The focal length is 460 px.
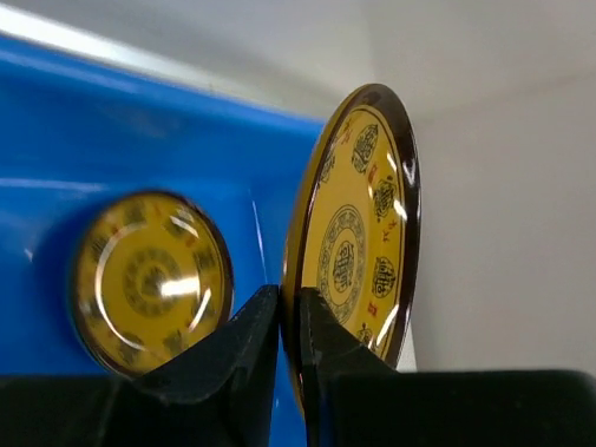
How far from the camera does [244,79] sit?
1.702 feet

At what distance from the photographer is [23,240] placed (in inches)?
12.14

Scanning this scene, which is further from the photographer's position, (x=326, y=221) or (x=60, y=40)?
(x=60, y=40)

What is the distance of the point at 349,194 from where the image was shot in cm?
20.1

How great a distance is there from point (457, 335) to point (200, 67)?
0.608m

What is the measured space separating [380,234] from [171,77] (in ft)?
0.959

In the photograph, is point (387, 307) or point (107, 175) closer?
point (387, 307)

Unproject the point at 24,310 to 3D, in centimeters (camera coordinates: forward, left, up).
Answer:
(30.2, 17.8, -5.7)

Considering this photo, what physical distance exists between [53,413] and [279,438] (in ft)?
1.370

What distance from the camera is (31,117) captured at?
0.247 m

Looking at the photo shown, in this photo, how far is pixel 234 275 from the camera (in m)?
0.419

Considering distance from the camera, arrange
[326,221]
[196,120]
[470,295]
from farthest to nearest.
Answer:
1. [470,295]
2. [196,120]
3. [326,221]

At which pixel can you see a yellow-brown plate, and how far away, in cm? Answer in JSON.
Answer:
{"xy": [353, 238], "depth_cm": 21.0}

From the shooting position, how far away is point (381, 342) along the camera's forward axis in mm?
233

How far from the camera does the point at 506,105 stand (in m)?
0.730

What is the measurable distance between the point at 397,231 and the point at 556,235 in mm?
571

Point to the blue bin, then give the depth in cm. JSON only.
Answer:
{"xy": [40, 109], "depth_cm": 24.1}

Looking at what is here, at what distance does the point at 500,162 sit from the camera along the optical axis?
73.8 cm

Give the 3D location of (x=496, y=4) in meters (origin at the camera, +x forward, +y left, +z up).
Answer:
(0.436, -0.187, 0.207)
